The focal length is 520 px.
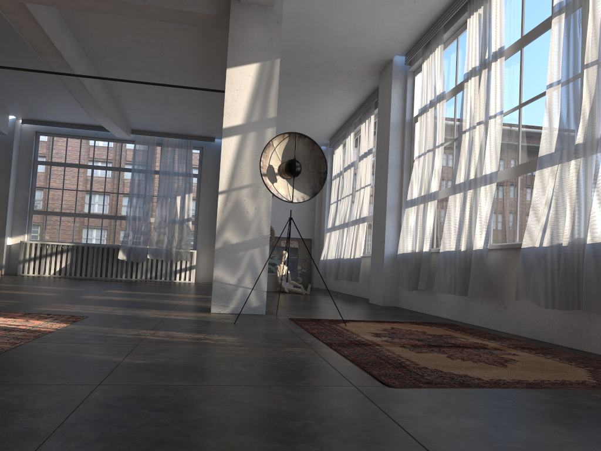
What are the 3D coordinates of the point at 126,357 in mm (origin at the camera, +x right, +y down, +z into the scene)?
(-1056, 648, 2799)

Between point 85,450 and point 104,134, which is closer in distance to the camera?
point 85,450

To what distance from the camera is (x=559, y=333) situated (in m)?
4.32

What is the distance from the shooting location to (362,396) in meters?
2.20

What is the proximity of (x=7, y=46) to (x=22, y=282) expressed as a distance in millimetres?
4193

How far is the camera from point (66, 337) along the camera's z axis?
11.0ft

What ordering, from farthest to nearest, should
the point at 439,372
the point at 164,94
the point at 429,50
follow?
the point at 164,94 → the point at 429,50 → the point at 439,372

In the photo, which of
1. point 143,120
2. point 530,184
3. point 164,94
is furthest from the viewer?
point 143,120

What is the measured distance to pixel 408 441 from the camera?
1.63 metres

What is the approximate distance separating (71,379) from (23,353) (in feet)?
2.41

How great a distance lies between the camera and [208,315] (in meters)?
5.32

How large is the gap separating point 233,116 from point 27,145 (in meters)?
10.3

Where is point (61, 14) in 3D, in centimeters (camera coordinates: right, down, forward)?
(-373, -318, 743)

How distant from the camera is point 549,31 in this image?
4.91 meters

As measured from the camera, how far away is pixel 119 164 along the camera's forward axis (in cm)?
1394

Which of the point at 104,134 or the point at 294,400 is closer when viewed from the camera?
the point at 294,400

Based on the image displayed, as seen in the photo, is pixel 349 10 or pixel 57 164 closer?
pixel 349 10

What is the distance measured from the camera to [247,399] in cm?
205

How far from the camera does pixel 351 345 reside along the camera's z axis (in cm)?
362

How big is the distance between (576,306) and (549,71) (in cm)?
209

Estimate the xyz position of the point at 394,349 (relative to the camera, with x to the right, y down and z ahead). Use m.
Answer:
(0.49, 0.77, 3.54)

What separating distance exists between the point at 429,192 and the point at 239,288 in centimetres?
300

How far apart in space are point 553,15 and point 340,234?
767 cm
